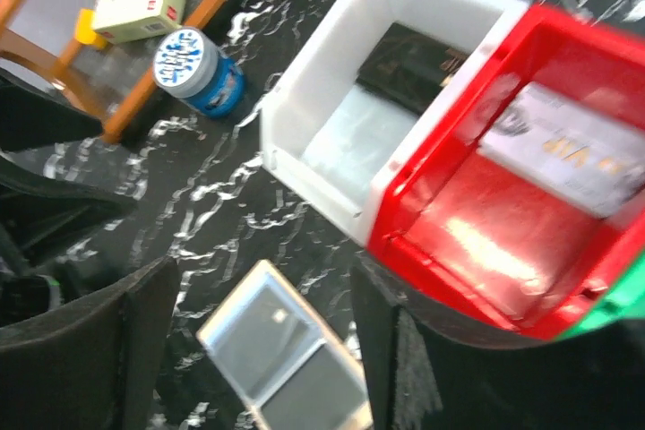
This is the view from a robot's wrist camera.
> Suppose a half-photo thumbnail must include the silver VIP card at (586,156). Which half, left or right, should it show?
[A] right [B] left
A
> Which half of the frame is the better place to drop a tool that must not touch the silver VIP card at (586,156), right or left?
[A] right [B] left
B
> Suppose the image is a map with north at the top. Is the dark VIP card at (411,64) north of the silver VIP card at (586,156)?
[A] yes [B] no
A
